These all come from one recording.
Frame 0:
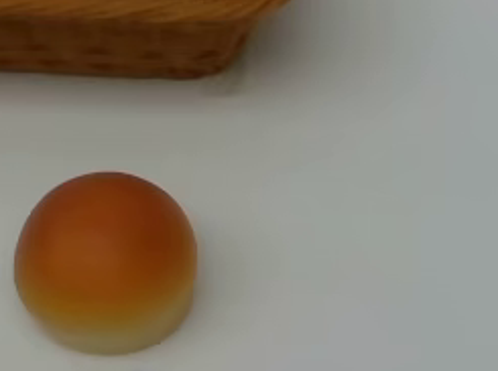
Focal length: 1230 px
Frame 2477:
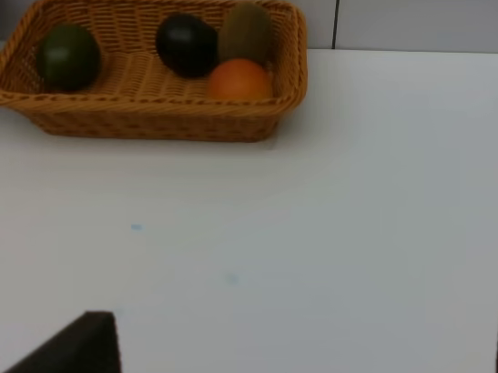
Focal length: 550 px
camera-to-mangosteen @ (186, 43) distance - 23.6 inches.
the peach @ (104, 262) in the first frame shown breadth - 2.5 inches.
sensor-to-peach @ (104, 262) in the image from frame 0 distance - 16.8 inches.
